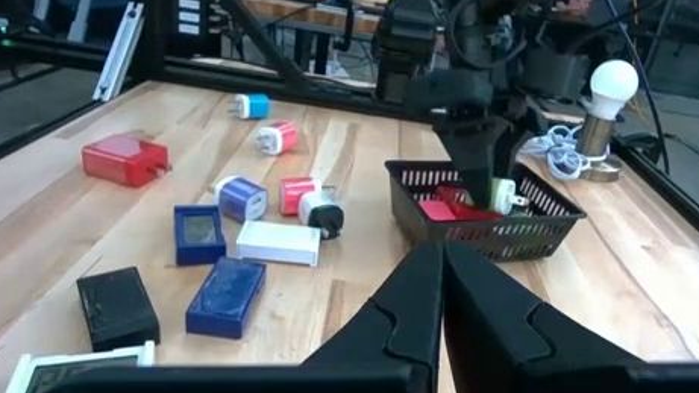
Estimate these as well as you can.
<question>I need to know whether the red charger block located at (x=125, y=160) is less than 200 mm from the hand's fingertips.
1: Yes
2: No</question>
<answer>2</answer>
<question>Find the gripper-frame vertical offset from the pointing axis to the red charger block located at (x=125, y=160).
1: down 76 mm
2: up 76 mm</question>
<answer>1</answer>
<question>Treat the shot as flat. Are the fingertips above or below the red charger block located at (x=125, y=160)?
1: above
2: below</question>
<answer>2</answer>
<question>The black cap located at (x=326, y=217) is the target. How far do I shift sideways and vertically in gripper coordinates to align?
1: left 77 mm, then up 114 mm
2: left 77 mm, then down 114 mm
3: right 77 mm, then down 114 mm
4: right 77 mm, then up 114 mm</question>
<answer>2</answer>
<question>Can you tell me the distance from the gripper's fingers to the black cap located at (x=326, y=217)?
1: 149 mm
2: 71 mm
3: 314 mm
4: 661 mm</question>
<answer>3</answer>
